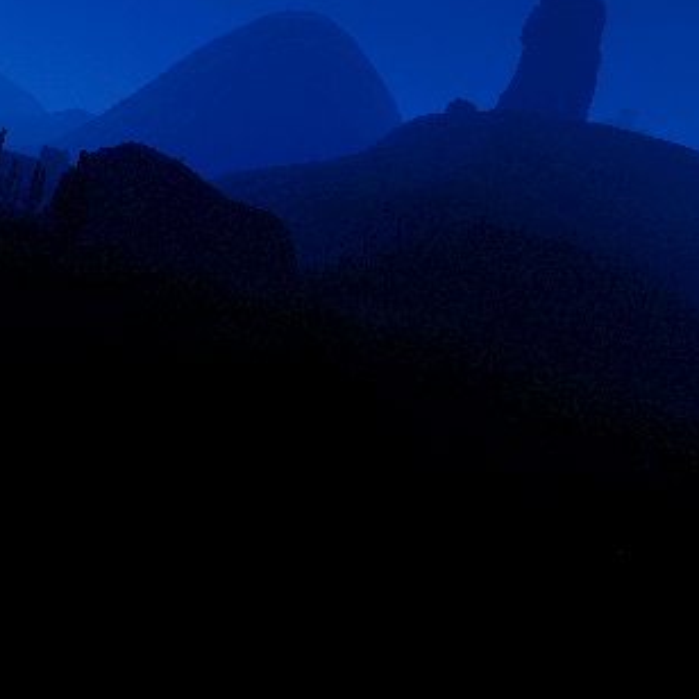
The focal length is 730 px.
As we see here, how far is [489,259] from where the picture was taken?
35.7 meters

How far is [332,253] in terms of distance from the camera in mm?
51536

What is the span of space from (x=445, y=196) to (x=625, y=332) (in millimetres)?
20082

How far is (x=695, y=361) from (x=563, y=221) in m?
23.7

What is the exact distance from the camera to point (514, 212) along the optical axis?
5296cm

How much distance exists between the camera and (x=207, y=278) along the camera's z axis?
24306 mm

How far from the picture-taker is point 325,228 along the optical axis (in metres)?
54.7

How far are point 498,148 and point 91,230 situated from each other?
1946 inches

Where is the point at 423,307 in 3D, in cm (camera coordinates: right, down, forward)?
(307, -178, 3121)

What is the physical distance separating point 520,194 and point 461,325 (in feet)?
108

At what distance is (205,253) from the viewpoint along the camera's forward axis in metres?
31.6

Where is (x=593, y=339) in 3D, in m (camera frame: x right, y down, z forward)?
(10.23, -0.42, 31.44)

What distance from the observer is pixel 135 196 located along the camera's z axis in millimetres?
31619

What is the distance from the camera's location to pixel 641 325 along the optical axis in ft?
117

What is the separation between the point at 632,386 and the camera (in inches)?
1203

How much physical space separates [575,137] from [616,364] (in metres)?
56.6

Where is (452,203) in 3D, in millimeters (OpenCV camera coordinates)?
(6793, -9775, 49294)
